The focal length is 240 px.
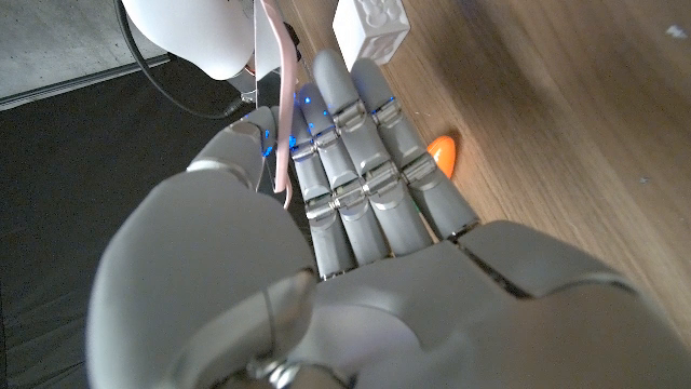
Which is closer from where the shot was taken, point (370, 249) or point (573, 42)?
point (370, 249)

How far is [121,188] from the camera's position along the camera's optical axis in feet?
2.271

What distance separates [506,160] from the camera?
195 millimetres

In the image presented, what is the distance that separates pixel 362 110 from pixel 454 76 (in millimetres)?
156

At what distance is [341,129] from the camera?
10.7 centimetres

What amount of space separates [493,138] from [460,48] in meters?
0.075

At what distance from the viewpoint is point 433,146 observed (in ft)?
0.748

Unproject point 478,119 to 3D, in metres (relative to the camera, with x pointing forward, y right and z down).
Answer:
(0.205, 0.118, -0.064)

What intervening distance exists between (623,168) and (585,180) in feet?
0.061

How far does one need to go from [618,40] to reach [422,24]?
0.145m

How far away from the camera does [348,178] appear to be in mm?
103

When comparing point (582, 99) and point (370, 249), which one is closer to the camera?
point (370, 249)

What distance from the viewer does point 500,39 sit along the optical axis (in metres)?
0.171

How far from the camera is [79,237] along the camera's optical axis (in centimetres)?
64.1

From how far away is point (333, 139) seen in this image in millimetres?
109

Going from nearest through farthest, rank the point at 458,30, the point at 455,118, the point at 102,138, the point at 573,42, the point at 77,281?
the point at 573,42 → the point at 458,30 → the point at 455,118 → the point at 77,281 → the point at 102,138

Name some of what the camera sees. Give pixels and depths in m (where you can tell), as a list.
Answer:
- orange (443, 155): 0.225 m
- compact mirror (283, 119)

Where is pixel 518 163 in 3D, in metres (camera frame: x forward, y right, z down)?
(0.187, 0.139, -0.027)
